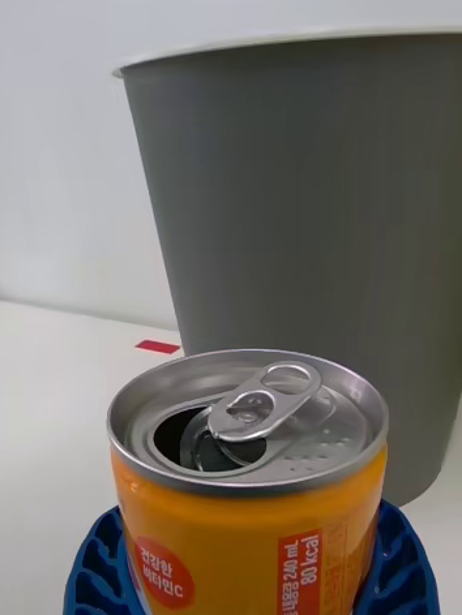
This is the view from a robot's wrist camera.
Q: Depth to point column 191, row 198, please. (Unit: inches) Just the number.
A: 8.6
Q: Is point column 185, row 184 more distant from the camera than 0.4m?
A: No.
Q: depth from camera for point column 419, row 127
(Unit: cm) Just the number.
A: 18.1
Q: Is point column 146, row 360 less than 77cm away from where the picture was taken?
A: Yes.
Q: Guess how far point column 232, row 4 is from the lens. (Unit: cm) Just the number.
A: 38.0
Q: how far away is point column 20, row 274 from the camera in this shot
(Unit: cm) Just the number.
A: 64.3
